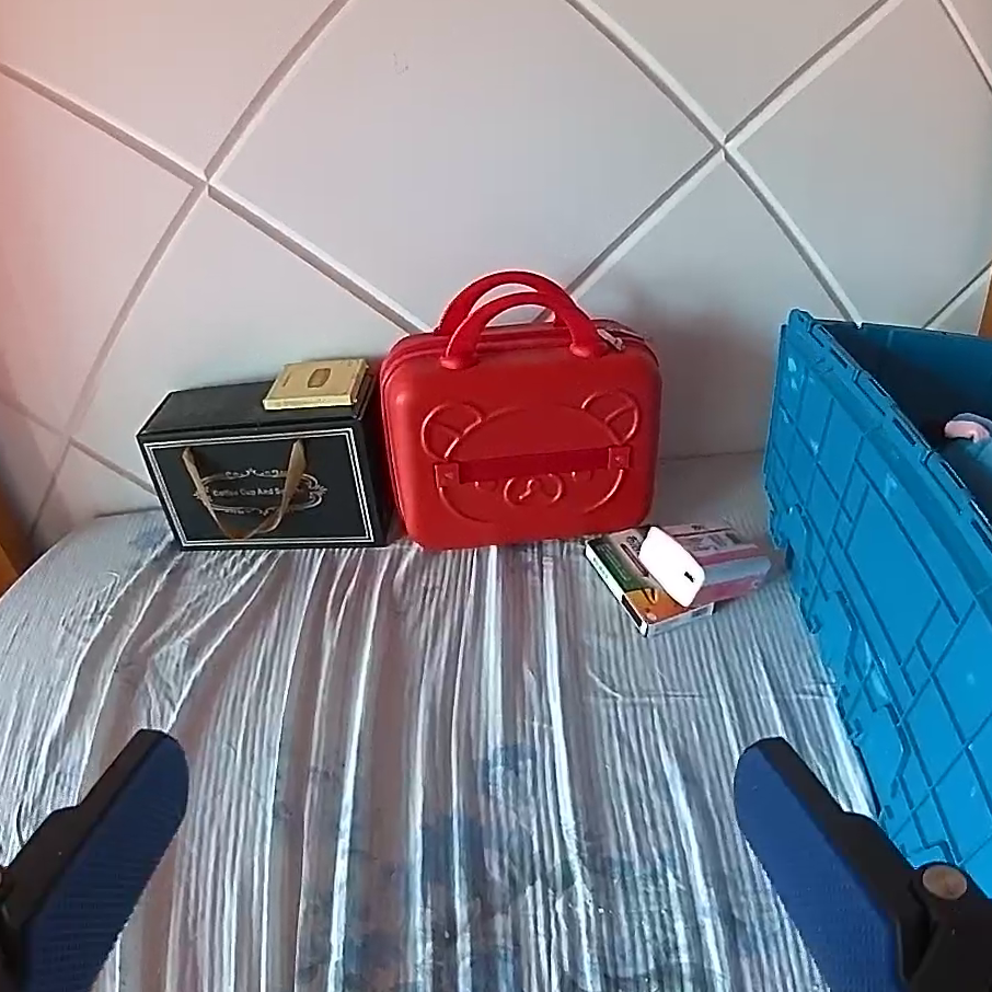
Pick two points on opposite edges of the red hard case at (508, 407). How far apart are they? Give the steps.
Actual size ≈ 28.3 cm
Edge pixels: (383, 420), (659, 392)
Size in pixels = sqrt((659 - 383)^2 + (420 - 392)^2) = 277 px
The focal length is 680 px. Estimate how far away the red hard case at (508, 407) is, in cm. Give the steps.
Depth = focal length * actual size / size in pixels = 680 * 28.3 / 277 = 69.5 cm
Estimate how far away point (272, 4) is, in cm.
51.2
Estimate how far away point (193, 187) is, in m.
0.636
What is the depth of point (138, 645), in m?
0.701
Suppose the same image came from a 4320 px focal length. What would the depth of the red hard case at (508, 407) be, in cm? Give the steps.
Depth = focal length * actual size / size in pixels = 4320 * 28.3 / 277 = 441.4 cm
